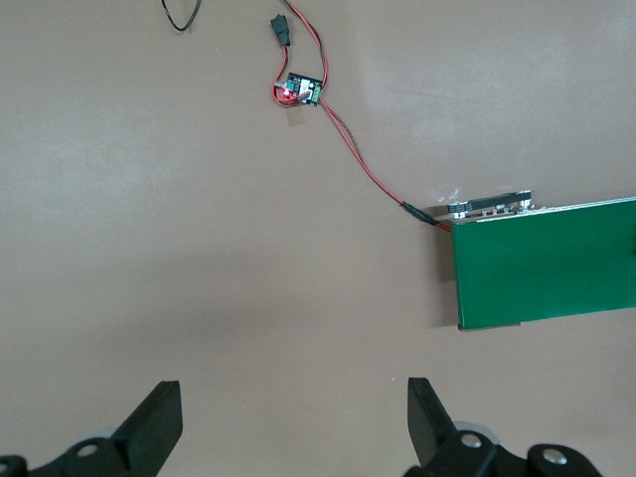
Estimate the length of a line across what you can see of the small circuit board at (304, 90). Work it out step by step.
Physical size: about 4.8 cm
Endpoints: (286, 85), (319, 94)
Size in the image = sqrt((319 - 286)^2 + (94 - 85)^2) = 34 px
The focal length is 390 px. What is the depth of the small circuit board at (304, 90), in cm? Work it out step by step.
Depth = focal length * physical size / size in the image = 390 * 4.8 / 34 = 55.1 cm
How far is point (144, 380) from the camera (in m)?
0.631
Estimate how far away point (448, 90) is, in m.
0.541
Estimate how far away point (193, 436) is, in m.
0.648
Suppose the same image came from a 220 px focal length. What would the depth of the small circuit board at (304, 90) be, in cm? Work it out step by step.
Depth = focal length * physical size / size in the image = 220 * 4.8 / 34 = 31.1 cm
